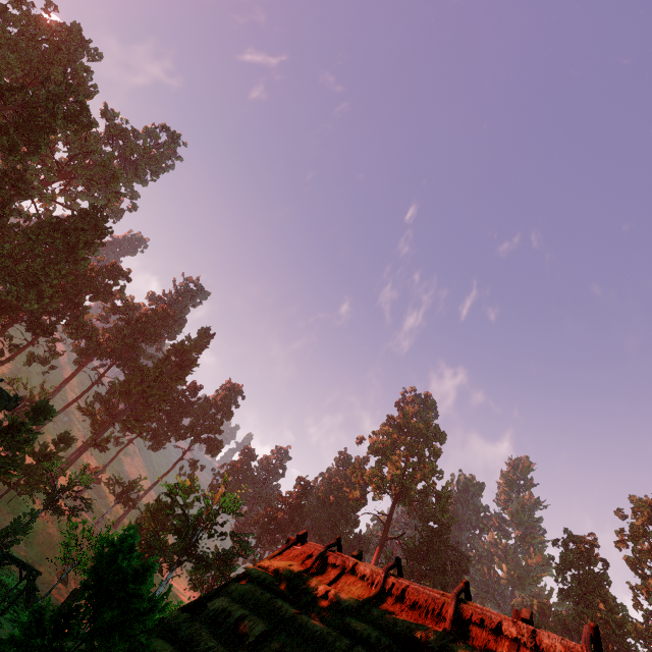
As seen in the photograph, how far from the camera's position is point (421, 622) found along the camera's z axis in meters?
6.77

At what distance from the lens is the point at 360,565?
335 inches

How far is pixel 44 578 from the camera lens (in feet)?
94.9

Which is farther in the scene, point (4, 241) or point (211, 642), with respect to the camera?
point (4, 241)

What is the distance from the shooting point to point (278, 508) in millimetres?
58312

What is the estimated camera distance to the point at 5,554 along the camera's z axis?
17.5 meters

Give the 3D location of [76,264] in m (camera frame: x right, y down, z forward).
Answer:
(-32.42, -8.02, 42.44)

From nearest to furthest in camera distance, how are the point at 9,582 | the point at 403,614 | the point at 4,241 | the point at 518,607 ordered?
1. the point at 403,614
2. the point at 9,582
3. the point at 4,241
4. the point at 518,607

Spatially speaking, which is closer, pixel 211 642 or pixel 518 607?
pixel 211 642

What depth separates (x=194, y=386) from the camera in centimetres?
6272

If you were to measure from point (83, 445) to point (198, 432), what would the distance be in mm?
16864

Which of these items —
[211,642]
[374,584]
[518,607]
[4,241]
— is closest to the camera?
[211,642]

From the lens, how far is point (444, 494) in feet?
180

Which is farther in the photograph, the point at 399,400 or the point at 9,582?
the point at 399,400

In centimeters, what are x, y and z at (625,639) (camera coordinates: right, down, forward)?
(4136, 4333, 4509)

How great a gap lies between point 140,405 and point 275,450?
31.3 meters

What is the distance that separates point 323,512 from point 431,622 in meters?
70.4

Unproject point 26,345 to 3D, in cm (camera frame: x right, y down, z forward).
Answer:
(-4136, 275, 4509)

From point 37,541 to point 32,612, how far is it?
45701mm

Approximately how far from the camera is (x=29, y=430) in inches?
1023

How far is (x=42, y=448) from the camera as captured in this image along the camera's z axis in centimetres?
3438

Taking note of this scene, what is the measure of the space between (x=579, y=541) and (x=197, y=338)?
72.8 metres

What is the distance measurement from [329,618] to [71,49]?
79362 mm
